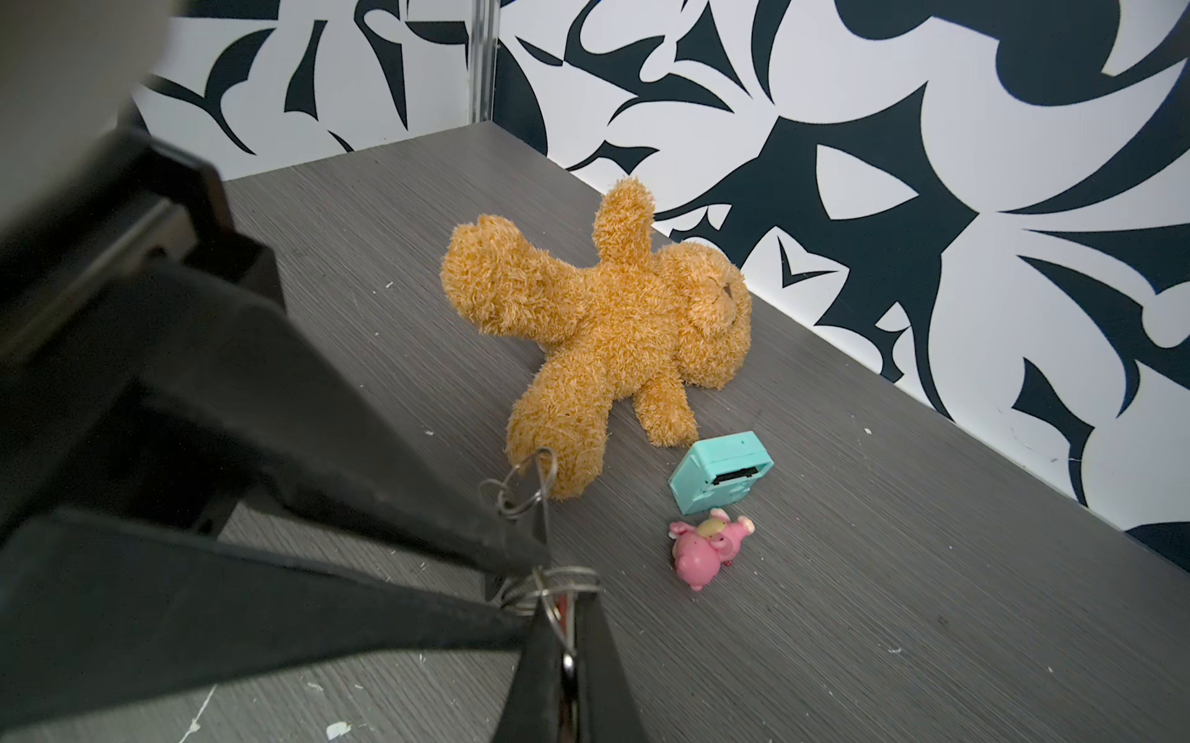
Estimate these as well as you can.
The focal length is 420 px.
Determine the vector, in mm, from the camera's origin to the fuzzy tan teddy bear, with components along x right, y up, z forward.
(63, 42, 359)
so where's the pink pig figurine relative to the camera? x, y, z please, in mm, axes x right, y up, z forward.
(100, -114, 297)
